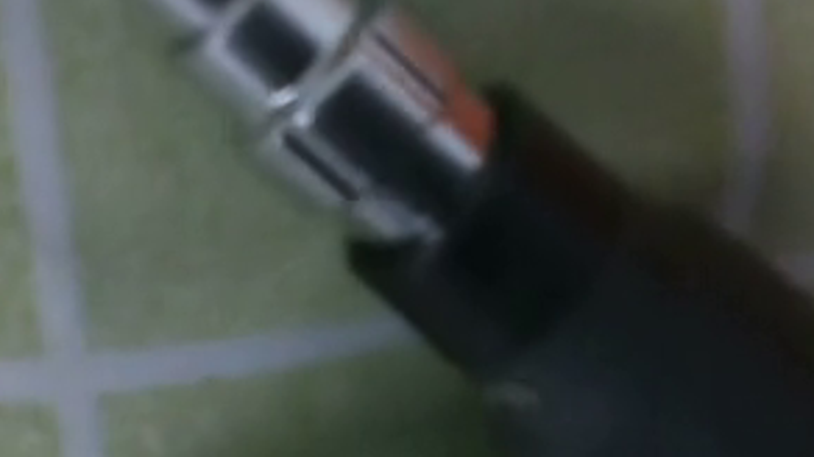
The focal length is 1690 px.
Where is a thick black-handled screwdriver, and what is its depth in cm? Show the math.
Pixel: (689, 405)
Opposite edges: (485, 398), (646, 205)
Size in pixels = √((646 - 485)² + (398 - 205)²) = 251 px
Real size ≈ 1.6 cm
Depth = focal length · real size / size in pixels = 1690 · 1.6 / 251 = 10.8 cm
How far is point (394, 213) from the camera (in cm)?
10.2
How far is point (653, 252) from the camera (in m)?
0.10
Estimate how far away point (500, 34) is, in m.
0.11
